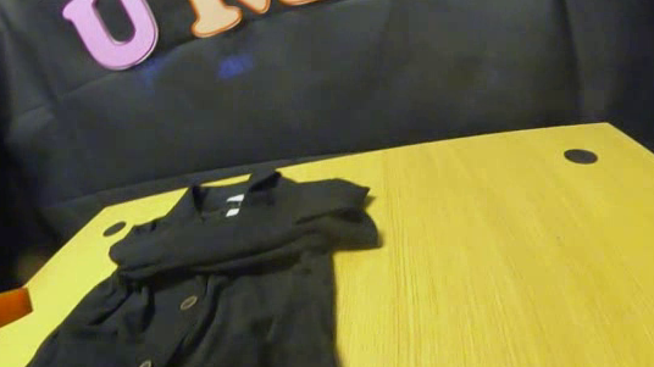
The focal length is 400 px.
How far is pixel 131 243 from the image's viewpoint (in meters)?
0.491

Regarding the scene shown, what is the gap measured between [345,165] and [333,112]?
0.204m

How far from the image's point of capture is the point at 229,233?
1.465ft

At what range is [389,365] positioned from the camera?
275 mm

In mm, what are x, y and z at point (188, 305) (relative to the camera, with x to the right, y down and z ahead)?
(-140, 137, 373)

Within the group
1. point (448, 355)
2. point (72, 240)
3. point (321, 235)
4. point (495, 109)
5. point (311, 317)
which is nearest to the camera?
point (448, 355)

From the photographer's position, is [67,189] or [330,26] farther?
[67,189]

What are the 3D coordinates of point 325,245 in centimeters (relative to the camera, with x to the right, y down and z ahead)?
(-0.1, 7.4, 42.5)

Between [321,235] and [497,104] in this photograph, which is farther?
[497,104]

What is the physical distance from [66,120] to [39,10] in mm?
398

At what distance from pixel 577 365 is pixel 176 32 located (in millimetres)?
948

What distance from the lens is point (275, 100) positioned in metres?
0.856

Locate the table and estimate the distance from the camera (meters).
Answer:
(566, 310), 0.290 meters

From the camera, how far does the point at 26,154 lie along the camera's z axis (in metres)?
0.977

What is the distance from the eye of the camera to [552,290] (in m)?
0.316

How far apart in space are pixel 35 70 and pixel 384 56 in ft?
2.976

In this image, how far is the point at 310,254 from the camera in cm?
41.5

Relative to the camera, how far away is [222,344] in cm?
30.4
